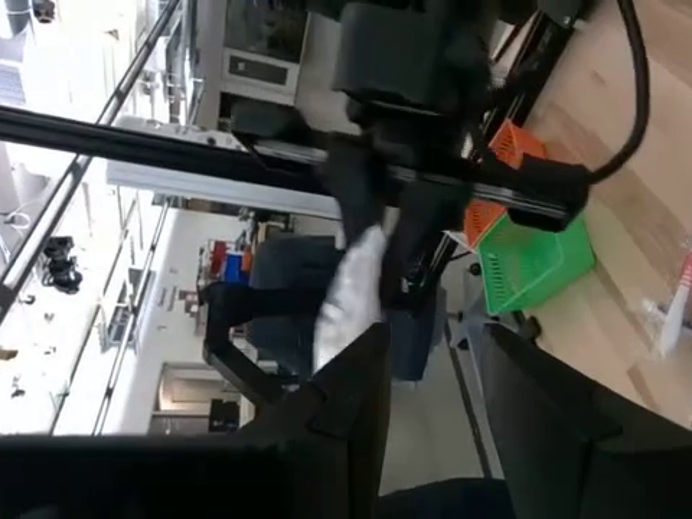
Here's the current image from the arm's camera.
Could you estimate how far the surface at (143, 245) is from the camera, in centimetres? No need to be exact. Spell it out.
five hundred twenty-five centimetres
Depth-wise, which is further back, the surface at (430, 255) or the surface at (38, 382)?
the surface at (38, 382)
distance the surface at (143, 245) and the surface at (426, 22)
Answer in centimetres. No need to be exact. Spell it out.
five hundred fifty-three centimetres
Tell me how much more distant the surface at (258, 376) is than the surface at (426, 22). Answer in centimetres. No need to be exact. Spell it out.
fifty-three centimetres
